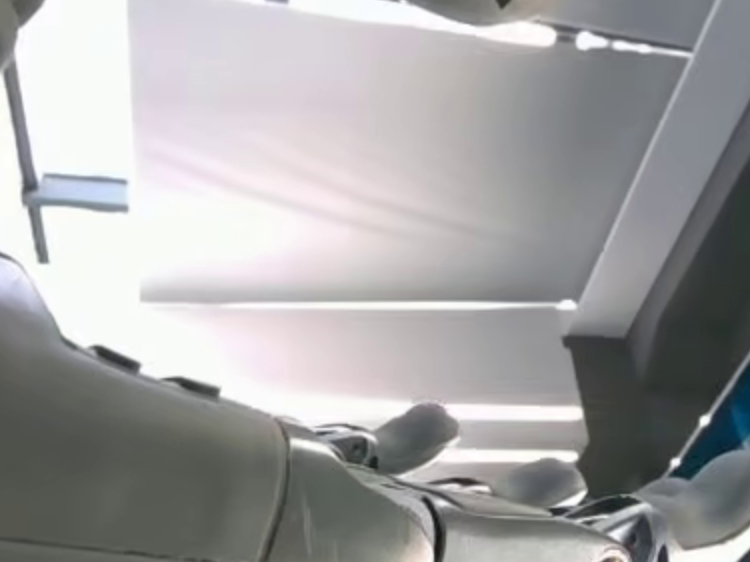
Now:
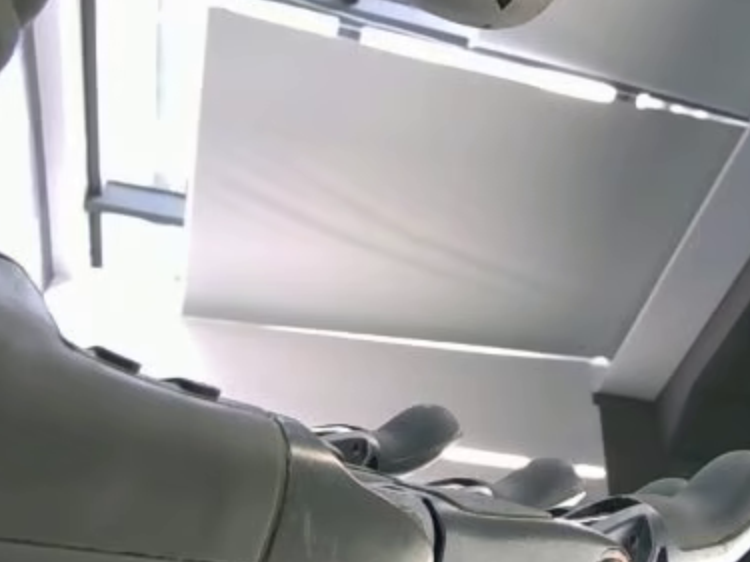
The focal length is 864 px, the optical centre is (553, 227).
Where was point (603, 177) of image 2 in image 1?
[551, 120]
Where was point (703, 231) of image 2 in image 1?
[655, 165]
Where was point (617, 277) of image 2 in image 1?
[574, 219]
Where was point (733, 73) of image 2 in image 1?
[670, 4]
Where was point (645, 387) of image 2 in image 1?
[613, 325]
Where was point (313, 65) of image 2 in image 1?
[245, 33]
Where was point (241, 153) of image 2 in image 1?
[179, 130]
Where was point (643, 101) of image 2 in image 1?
[584, 40]
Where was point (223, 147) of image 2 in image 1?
[159, 126]
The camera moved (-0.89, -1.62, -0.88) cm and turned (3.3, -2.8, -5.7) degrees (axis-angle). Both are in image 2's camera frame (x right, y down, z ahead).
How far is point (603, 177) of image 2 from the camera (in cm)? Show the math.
In image 1: (551, 120)
Lens distortion: small
With the camera's turn undone = (551, 120) rotated by (-3.3, 2.8, 5.7) degrees = (601, 172)
Parallax in y = 172 - 177 = -5 px, too small to triangulate
Depth by eye ≈ 329.1 cm
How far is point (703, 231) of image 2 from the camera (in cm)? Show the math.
In image 1: (655, 165)
Lens distortion: small
With the camera's turn undone = (655, 165) rotated by (-3.3, 2.8, 5.7) degrees = (701, 227)
Parallax in y = 227 - 231 = -4 px, too small to triangulate
Depth by eye ≈ 349.4 cm
